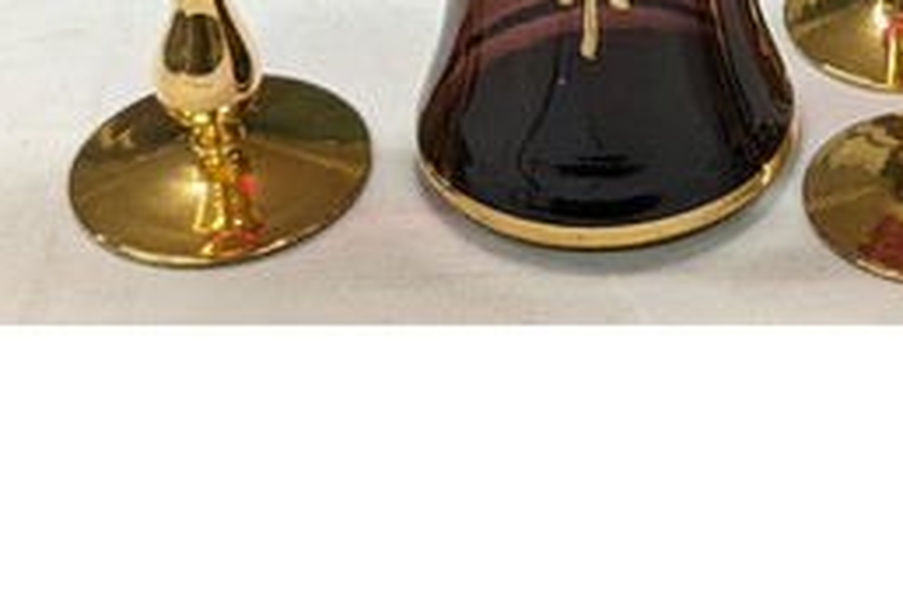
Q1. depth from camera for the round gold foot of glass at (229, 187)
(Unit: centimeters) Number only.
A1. 83.4

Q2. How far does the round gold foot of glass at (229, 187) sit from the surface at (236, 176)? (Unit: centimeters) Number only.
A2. 0.3

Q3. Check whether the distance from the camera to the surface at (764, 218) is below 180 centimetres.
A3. yep

